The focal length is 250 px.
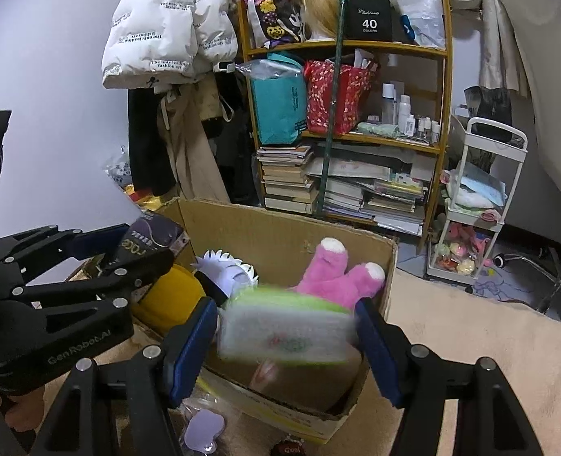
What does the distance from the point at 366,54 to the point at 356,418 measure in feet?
2.894

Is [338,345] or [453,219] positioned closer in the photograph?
[338,345]

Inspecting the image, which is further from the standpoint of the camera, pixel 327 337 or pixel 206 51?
pixel 206 51

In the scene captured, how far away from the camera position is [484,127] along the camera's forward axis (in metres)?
0.441

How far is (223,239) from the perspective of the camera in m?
0.276

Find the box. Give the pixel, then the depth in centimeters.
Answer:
[279,219], 22.8 centimeters

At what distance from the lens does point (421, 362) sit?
62 mm

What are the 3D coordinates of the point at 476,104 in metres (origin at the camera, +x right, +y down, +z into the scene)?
(0.534, -0.347, 0.471)

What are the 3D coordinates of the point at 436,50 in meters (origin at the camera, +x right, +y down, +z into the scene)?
(0.444, -0.517, 0.484)

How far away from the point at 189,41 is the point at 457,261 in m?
1.124

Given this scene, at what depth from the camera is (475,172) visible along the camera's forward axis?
621 millimetres

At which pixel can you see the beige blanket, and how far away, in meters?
[491, 333], 0.196 meters

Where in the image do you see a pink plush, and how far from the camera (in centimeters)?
[336, 271], 18.8 centimeters

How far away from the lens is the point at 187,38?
0.538m

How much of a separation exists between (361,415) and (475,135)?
0.641 m

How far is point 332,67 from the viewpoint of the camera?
66.6cm

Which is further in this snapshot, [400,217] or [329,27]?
[400,217]

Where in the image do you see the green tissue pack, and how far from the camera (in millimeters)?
[287,328], 100 millimeters

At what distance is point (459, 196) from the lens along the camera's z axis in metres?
0.582

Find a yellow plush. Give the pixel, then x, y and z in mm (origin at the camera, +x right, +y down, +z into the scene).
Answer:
(173, 295), at (-88, 55, 187)

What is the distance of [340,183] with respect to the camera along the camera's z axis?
91.3cm
